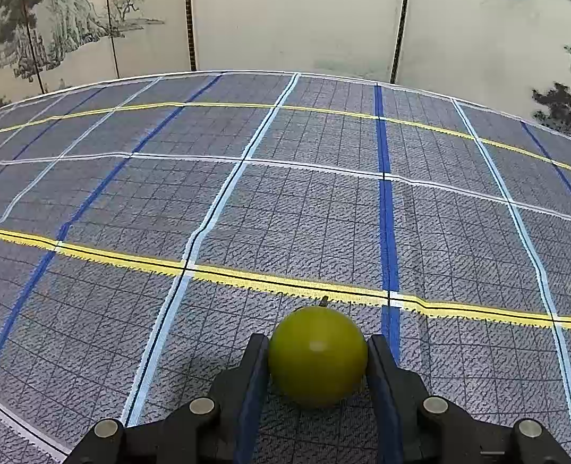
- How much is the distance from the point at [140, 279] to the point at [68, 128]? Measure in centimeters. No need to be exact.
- 30 centimetres
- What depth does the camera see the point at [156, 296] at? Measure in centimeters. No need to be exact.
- 15 centimetres
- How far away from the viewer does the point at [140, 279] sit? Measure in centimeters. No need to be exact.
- 16 centimetres
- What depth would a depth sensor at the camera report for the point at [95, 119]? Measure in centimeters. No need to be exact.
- 34 centimetres
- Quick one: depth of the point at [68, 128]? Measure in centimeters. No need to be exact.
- 33 centimetres
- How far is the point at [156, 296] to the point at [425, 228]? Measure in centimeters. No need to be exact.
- 16 centimetres
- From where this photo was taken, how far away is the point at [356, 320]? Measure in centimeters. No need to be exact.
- 14 centimetres
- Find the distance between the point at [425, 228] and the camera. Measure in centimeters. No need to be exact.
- 19 centimetres
